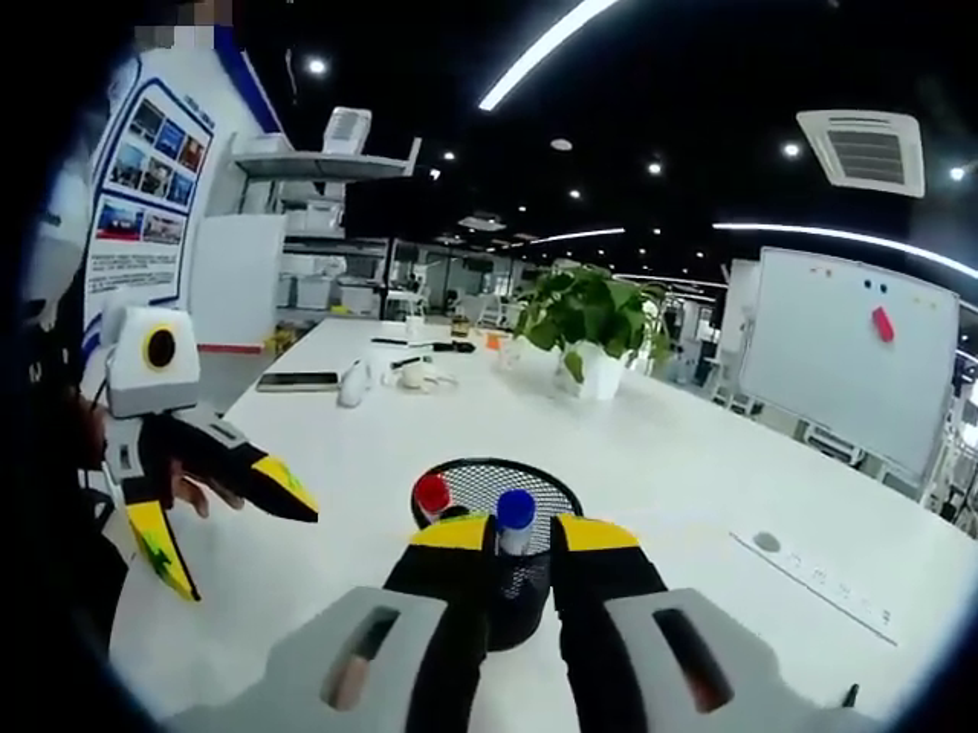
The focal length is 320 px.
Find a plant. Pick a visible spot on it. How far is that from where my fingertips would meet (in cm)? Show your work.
Where the fingertips would meet: at (538, 505), depth ≈ 12.8 cm
Plant: at (575, 306), depth ≈ 64.6 cm
Forward = object depth - fingertip depth = 64.6 - 12.8 = 51.8 cm
Right of the fingertips ≈ 11.9 cm
Down from the fingertips ≈ -19.6 cm
Distance = sqrt(forward^2 + right^2 + down^2) = sqrt(51.8^2 + 11.9^2 + (-19.6)^2) = 56.6 cm
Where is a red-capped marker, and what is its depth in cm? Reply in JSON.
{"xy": [433, 495], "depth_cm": 12.5}
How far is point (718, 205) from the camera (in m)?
2.956
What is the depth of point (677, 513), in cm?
31.7
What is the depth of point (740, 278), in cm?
400.9
